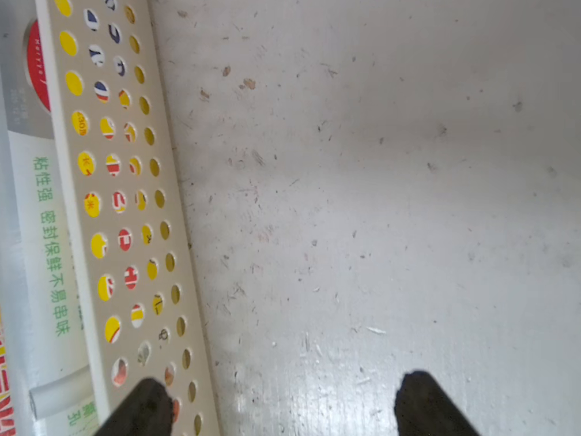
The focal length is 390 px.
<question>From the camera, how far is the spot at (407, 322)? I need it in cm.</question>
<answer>approx. 18.6 centimeters</answer>
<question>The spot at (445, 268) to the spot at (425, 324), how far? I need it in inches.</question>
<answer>approx. 1.0 inches</answer>
